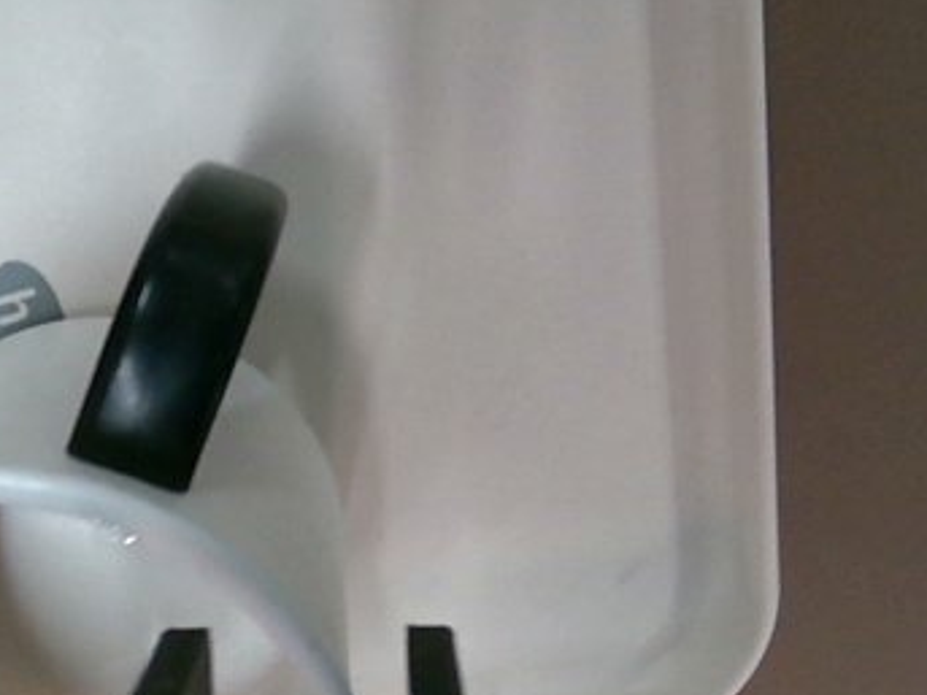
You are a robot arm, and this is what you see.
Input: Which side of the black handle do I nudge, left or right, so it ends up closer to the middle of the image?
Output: left
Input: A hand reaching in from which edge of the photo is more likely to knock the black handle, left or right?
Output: left
